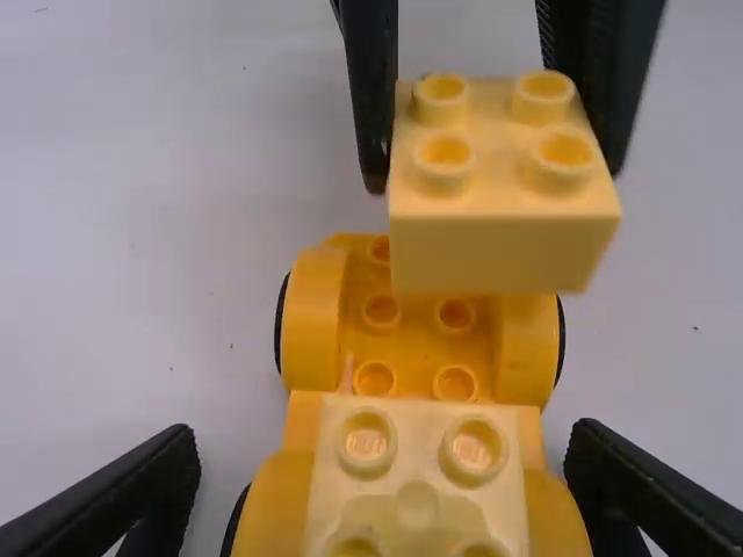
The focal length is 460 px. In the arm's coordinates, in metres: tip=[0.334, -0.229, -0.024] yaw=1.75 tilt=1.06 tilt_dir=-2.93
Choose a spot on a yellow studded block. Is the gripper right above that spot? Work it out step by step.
Yellow studded block: at (504, 203)
Going straight down, the gripper lands at: (383, 447)
Offset right in the picture ≈ 0.020 m
Offset up in the picture ≈ 0.019 m
Picture right, in the arm's axes = (cos(yaw), sin(yaw)) = (cos(1.75), sin(1.75)) = (-0.178, 0.984)
Picture up, in the arm's axes = (-sin(yaw), cos(yaw)) = (-0.984, -0.178)
Move = offset right × picture right + offset up × picture up = 0.020 × (-0.178, 0.984) + 0.019 × (-0.984, -0.178) = (-0.022, 0.016) m
New position = tip + move = (0.334, -0.229) + (-0.022, 0.016) = (0.312, -0.213) m
Distance to move = √((-0.022)² + 0.016²) = 0.027 m
Lined up (within 0.02 m)? 0.027 ≥ 0.02, so no
